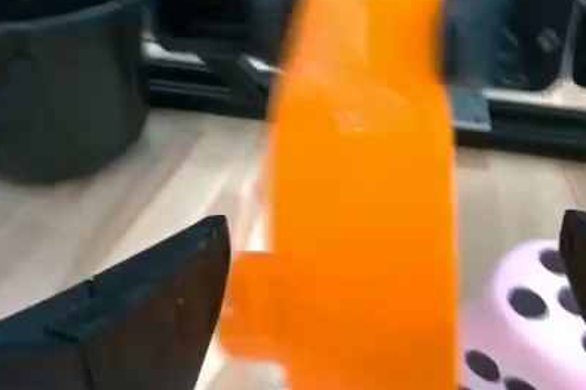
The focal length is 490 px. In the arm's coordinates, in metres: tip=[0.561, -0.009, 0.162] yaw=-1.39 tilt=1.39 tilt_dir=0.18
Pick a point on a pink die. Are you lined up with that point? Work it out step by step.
Pink die: at (539, 384)
Where the gripper would land, going straight down: (407, 241)
Error right in the image ≈ 0.063 m
Error up in the image ≈ 0.034 m (measured parallel to the ground, though from here the point appears below the landing spot)
Image right, in the arm's axes = (cos(yaw), sin(yaw)) = (cos(-1.39), sin(-1.39)) = (0.180, -0.984)
Image up, in the arm's axes = (-sin(yaw), cos(yaw)) = (0.984, 0.180)
Move = error right × image right + error up × image up = 0.063 × (0.180, -0.984) + 0.034 × (0.984, 0.180) = (0.045, -0.056) m
Goal = tip + move = (0.561, -0.009) + (0.045, -0.056) = (0.606, -0.065) m
Length of the move = √(0.045² + (-0.056)²) = 0.072 m
Lined up (within 0.02 m)? 0.072 ≥ 0.02, so no
